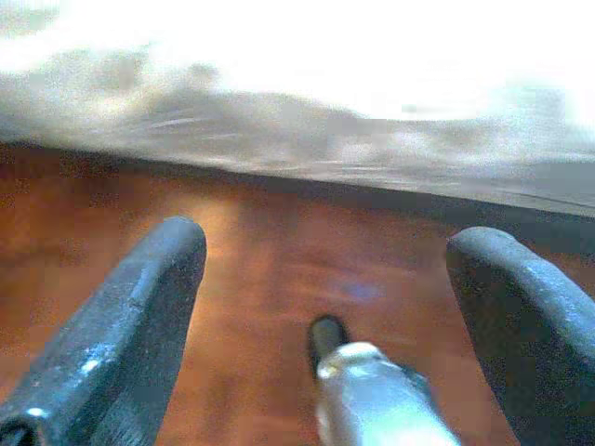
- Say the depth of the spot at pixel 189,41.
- 27.5 cm
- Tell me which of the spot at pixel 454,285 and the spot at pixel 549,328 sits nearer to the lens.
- The spot at pixel 549,328
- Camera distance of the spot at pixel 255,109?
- 30.9 cm
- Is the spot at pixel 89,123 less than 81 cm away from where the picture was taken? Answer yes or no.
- Yes
